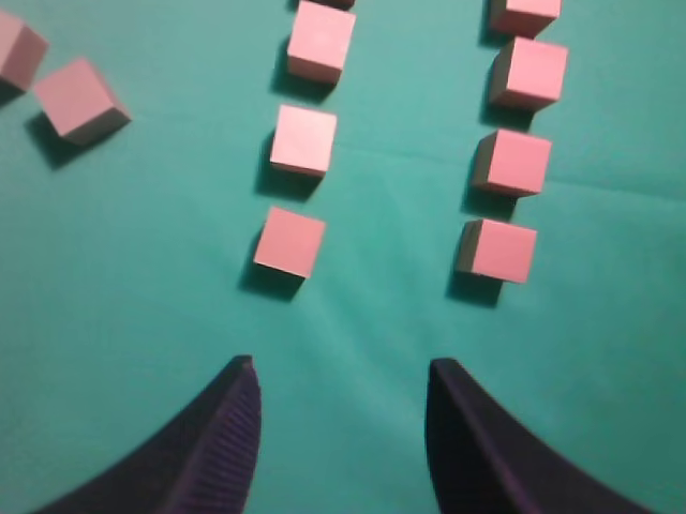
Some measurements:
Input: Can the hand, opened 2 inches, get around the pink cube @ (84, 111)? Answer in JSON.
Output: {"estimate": true}
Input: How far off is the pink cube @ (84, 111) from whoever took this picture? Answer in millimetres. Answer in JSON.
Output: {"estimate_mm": 258}
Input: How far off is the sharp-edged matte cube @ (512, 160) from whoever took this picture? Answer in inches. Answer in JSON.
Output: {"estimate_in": 10.7}
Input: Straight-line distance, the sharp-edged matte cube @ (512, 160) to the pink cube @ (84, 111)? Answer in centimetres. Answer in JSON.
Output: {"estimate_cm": 21.5}
